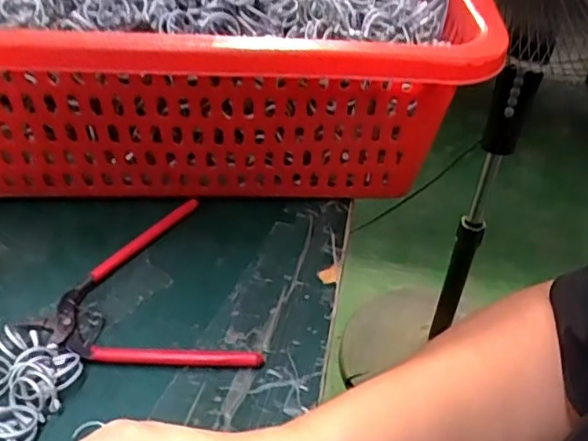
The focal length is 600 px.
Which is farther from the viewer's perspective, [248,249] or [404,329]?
[404,329]

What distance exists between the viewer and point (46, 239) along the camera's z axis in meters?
0.444

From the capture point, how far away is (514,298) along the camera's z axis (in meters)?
0.338

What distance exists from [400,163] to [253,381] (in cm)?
19.6

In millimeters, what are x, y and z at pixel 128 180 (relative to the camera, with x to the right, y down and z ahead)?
(-121, -29, 445)

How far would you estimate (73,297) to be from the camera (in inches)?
15.35

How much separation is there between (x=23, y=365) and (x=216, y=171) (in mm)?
178

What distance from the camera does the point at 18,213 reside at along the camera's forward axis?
1.518ft

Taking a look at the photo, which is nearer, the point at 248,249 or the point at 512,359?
the point at 512,359

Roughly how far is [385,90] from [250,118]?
90 mm

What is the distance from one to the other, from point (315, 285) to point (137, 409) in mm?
139

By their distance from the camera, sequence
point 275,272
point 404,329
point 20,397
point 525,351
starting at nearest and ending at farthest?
point 525,351, point 20,397, point 275,272, point 404,329

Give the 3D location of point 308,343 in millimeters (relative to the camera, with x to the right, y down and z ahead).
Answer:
(10, 77, 376)

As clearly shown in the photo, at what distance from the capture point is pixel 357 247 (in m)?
1.376

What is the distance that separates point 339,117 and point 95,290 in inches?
7.84

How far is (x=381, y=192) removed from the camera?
466 millimetres

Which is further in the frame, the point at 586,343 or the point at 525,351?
the point at 525,351

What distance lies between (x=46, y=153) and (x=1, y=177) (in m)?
0.044

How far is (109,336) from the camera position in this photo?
14.98 inches

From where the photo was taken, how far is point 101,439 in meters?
0.212

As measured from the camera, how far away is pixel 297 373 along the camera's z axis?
358 mm

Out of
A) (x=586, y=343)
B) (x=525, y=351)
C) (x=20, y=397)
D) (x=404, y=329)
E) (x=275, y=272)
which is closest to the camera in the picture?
(x=586, y=343)

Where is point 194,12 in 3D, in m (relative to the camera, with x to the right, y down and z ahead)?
(-0.062, -0.129, 0.375)
